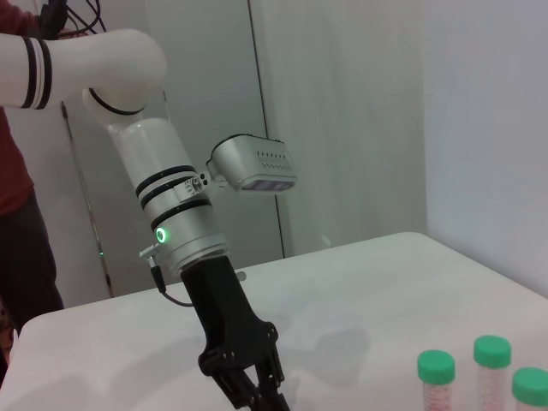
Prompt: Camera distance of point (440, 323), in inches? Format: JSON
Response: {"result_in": 23.6}

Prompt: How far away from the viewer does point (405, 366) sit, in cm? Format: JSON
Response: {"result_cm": 52.6}

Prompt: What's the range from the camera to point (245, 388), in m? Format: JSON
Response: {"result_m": 0.406}

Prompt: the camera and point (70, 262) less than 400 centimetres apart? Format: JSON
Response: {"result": true}

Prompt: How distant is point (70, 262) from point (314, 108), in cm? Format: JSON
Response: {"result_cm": 116.6}

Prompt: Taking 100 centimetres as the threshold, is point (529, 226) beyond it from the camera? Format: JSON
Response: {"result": false}

